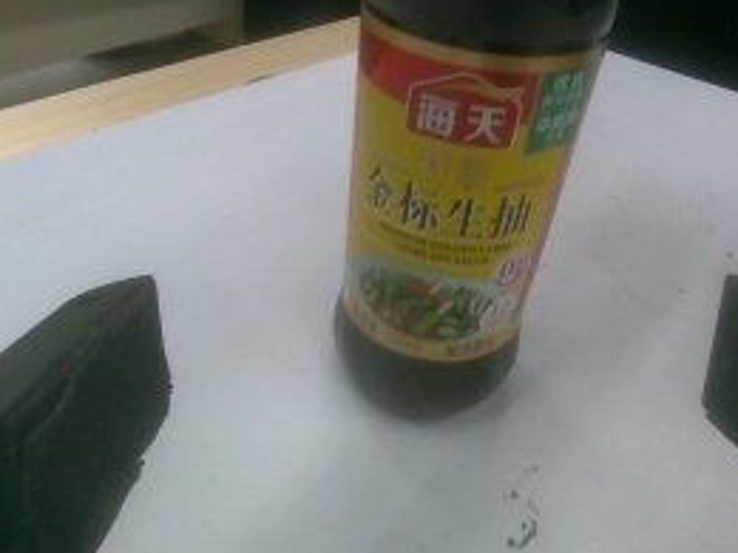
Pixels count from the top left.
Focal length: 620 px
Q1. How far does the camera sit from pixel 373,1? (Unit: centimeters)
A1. It's roughly 13.8 cm from the lens.

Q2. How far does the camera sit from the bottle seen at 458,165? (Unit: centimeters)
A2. It's roughly 14.6 cm from the lens.

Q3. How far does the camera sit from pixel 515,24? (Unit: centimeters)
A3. It's roughly 12.5 cm from the lens.

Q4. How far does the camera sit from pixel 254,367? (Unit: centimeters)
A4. It's roughly 22.9 cm from the lens.

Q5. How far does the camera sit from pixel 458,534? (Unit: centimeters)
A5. It's roughly 18.6 cm from the lens.

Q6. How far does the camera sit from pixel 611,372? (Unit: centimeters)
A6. It's roughly 24.2 cm from the lens.

